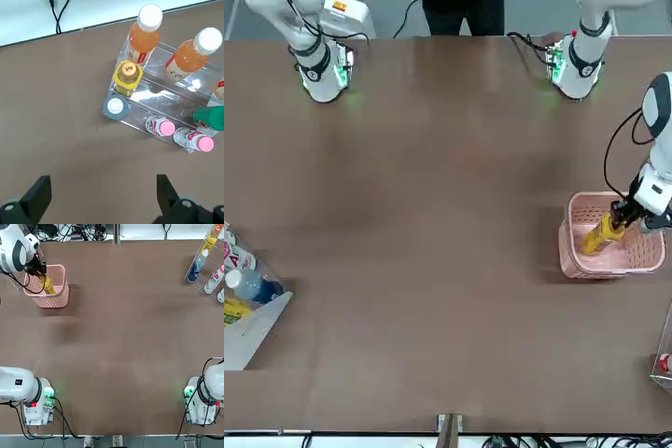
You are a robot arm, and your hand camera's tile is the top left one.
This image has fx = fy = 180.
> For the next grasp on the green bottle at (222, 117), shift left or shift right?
right
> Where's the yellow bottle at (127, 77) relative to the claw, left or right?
right
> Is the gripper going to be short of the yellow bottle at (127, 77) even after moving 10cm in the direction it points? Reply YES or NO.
YES
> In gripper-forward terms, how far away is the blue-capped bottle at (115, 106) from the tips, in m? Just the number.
0.305
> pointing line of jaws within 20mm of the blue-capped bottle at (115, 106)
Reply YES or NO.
NO
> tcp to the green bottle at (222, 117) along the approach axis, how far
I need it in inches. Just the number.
10.9
